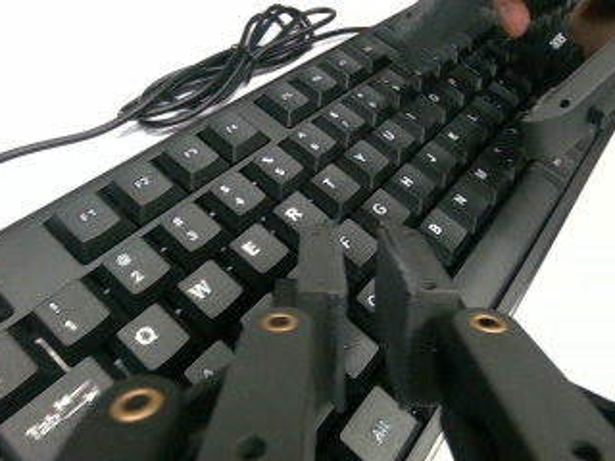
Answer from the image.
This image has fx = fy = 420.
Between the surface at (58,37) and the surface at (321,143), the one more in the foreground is the surface at (321,143).
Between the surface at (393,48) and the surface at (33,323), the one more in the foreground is the surface at (33,323).
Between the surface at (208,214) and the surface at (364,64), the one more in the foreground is the surface at (208,214).
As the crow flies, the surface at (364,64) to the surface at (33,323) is 0.16 meters.
